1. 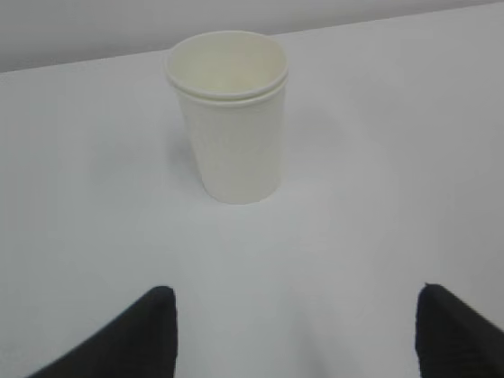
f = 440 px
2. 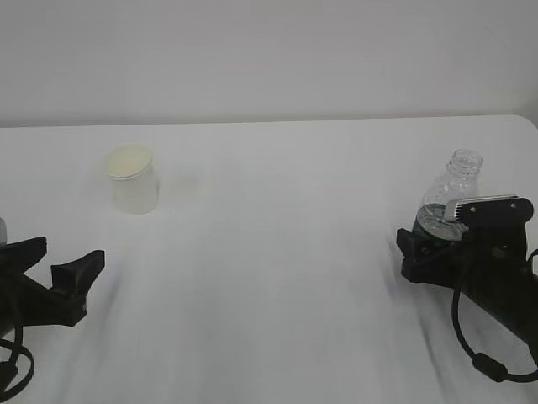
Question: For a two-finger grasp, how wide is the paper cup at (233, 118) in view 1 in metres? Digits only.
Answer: 0.058

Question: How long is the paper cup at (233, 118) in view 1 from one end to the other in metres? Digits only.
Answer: 0.104

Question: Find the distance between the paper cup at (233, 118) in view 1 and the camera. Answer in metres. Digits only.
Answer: 0.233

